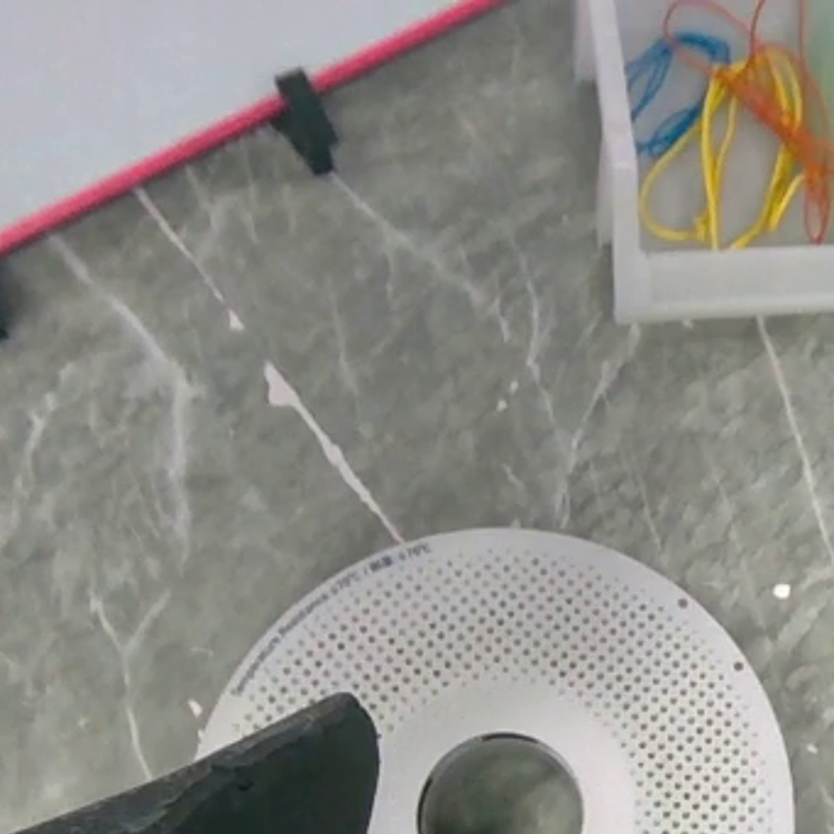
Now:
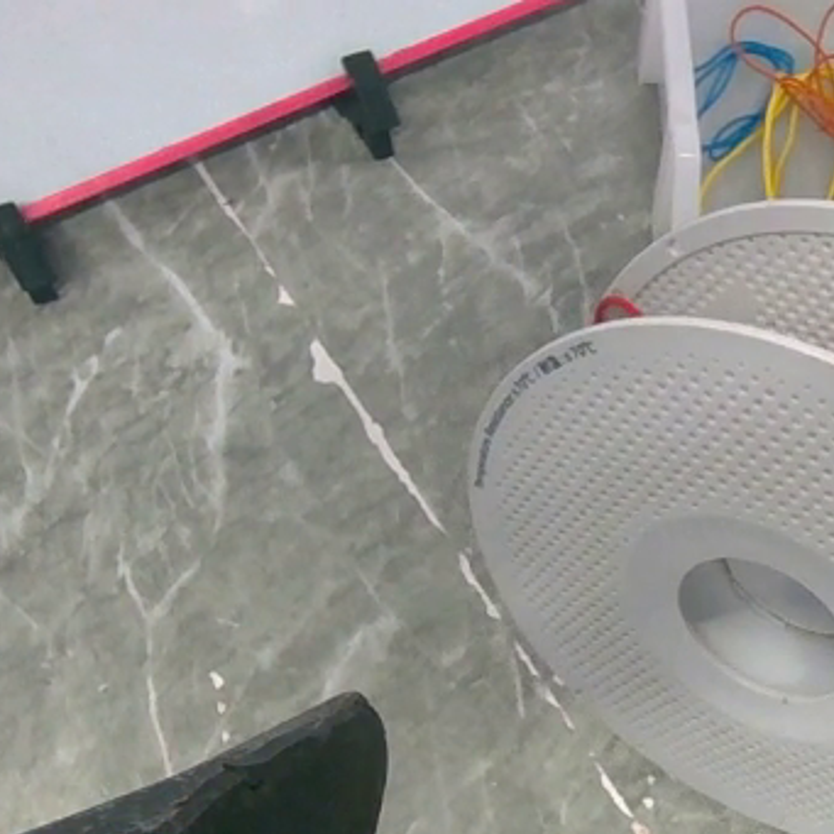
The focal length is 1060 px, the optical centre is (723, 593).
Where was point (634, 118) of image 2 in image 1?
[573, 118]
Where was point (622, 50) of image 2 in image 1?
[557, 47]
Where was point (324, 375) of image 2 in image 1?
[279, 398]
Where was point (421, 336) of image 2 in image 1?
[373, 353]
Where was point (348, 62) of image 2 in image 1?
[281, 82]
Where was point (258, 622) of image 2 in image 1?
[230, 648]
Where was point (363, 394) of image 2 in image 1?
[319, 415]
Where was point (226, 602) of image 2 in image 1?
[198, 631]
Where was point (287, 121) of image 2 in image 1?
[224, 142]
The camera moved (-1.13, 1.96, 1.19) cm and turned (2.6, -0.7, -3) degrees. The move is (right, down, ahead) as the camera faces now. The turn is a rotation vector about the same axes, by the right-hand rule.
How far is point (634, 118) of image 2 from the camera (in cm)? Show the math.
Same point in image 1: (573, 118)
Lens distortion: small
Without the rotation = (573, 118) rotated by (-2.6, 0.7, 3) degrees = (612, 169)
Shift in y = 169 - 118 = 51 px
Pixels from centre = 169 - 593 = -424 px
Depth = (focal length × move down - pixels from centre × move ahead) / shift = (1060 × 1.96 - (-424) × 1.19) / 51 = (2077.6 - (-504.56)) / 51 = 2582.16 / 51 = 50.6 cm
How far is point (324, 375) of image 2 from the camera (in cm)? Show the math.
Same point in image 1: (279, 398)
Lens distortion: small
Without the rotation = (279, 398) rotated by (-2.6, 0.7, 3) degrees = (307, 426)
Shift in y = 426 - 375 = 51 px
Pixels from centre = 426 - 593 = -167 px
Depth = (focal length × move down - pixels from centre × move ahead) / shift = (1060 × 1.96 - (-167) × 1.19) / 51 = (2077.6 - (-198.73)) / 51 = 2276.33 / 51 = 44.6 cm
